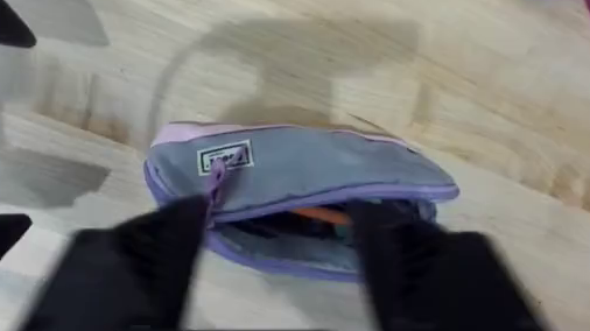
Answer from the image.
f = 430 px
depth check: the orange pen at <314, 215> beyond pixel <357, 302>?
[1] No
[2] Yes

[1] No

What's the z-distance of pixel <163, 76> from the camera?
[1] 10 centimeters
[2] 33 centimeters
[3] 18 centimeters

[2] 33 centimeters

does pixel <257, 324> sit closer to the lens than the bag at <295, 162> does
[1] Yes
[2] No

[2] No

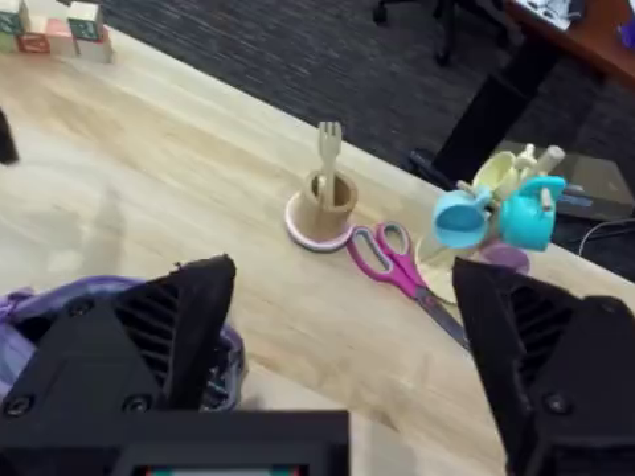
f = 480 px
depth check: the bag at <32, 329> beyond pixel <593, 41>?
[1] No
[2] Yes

[1] No

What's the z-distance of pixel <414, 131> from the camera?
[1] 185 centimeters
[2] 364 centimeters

[1] 185 centimeters

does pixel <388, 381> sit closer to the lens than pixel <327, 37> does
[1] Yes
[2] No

[1] Yes

